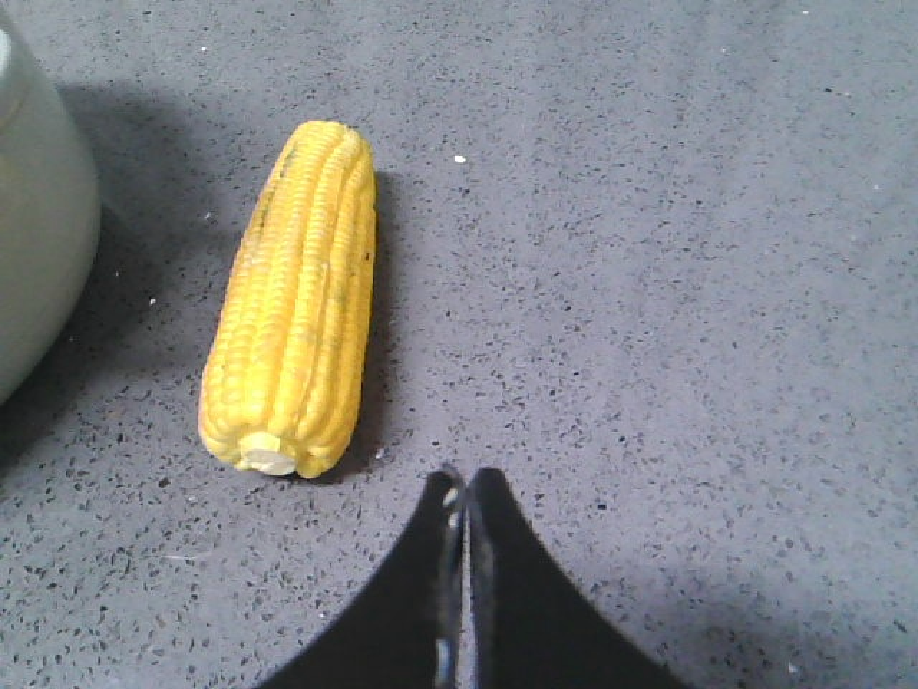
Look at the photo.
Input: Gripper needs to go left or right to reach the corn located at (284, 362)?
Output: left
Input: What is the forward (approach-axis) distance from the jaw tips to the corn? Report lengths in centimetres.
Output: 10.1 centimeters
